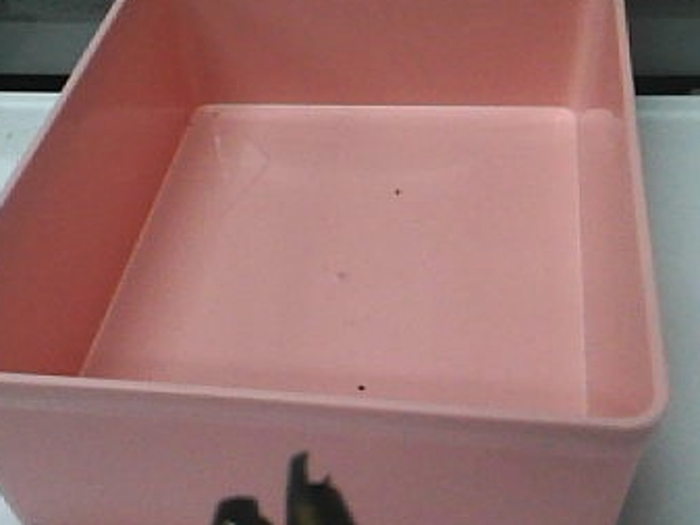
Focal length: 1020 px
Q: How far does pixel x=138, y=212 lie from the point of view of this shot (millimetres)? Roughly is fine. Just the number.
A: 519
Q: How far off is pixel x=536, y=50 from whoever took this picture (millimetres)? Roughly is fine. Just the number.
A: 562
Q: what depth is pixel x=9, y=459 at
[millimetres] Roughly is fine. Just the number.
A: 351
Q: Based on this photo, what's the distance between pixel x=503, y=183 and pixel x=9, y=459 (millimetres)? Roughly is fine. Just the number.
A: 292
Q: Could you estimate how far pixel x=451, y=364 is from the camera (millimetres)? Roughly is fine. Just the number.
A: 445
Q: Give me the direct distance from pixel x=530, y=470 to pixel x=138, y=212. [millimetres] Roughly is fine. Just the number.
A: 278
